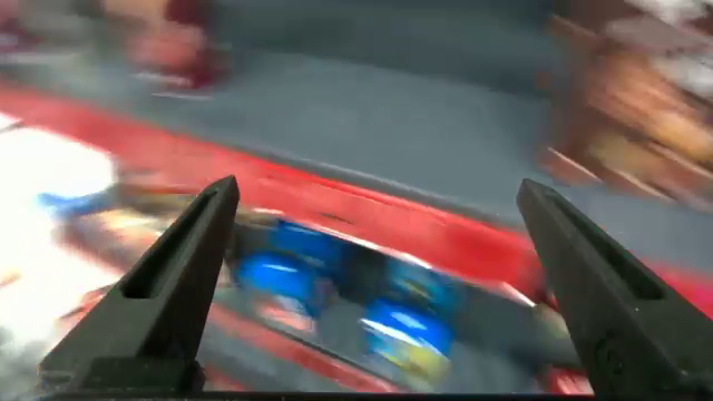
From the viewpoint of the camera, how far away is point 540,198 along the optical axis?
0.112m

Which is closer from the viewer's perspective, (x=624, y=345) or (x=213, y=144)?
(x=624, y=345)

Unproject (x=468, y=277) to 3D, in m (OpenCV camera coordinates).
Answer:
(0.073, 0.050, 0.233)

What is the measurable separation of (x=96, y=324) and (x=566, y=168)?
0.792ft

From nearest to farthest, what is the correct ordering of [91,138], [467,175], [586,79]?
1. [586,79]
2. [467,175]
3. [91,138]

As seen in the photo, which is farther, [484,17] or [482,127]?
[484,17]

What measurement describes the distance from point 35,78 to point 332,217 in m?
0.355

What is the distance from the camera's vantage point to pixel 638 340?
0.071 metres

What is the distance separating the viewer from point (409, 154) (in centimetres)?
25.5

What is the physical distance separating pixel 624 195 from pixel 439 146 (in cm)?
11.6

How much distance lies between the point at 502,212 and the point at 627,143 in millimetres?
75

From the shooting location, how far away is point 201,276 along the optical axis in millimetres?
92

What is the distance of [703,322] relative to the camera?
0.072m

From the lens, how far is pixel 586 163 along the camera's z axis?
0.708ft

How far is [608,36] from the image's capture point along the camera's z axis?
0.167 m

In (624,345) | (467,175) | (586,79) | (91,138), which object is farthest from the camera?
(91,138)

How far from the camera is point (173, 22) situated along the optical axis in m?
0.289

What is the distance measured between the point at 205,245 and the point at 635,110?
212mm

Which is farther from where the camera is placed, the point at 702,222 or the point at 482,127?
the point at 482,127

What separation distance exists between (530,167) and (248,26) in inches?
13.40

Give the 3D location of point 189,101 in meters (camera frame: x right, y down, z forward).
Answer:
(-0.145, -0.086, 0.319)

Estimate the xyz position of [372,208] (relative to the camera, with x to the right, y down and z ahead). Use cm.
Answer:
(1.2, 0.6, 24.3)

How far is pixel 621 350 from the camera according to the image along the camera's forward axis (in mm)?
76
